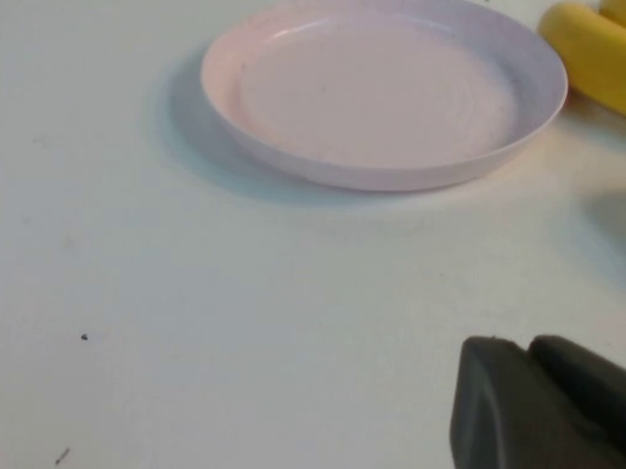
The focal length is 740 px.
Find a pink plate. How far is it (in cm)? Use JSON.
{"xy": [372, 90], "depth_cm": 40.0}
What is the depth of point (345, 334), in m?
0.276
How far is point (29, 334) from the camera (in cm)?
28.1
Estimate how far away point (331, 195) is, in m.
0.339
